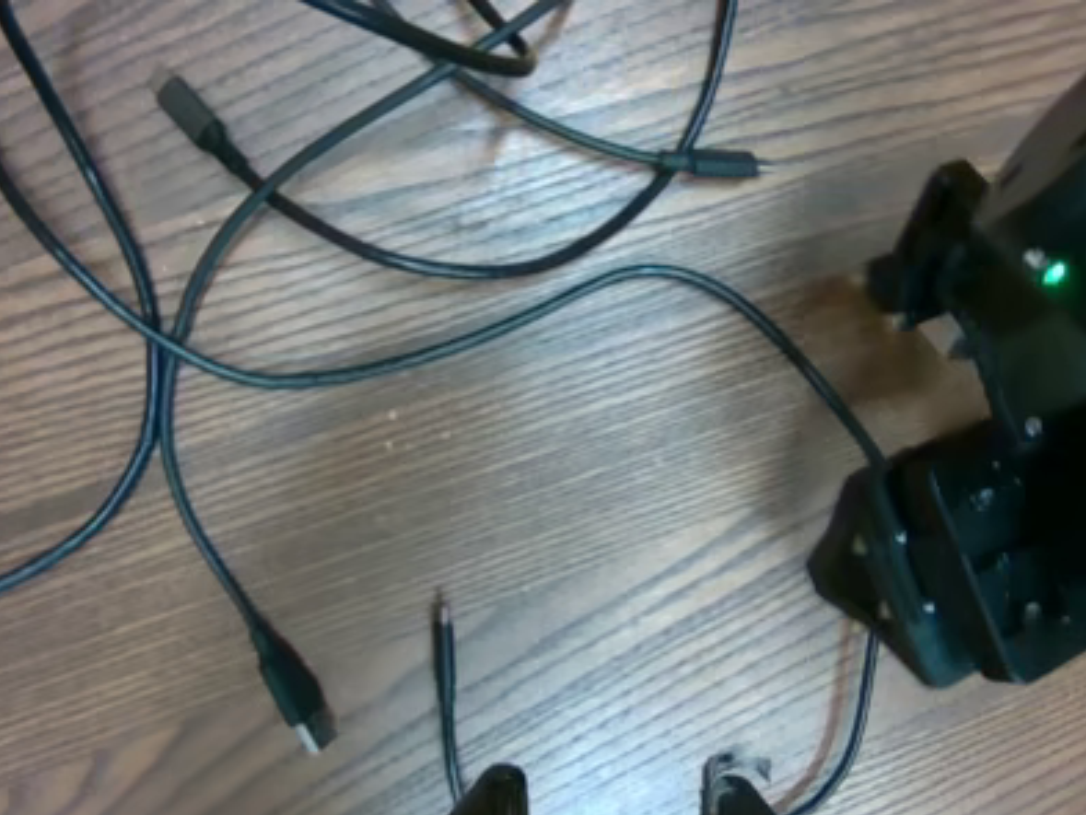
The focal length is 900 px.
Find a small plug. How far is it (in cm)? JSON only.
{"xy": [291, 686], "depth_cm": 32.2}
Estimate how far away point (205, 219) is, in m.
0.30
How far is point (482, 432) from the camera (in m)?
0.33
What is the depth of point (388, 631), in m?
0.33
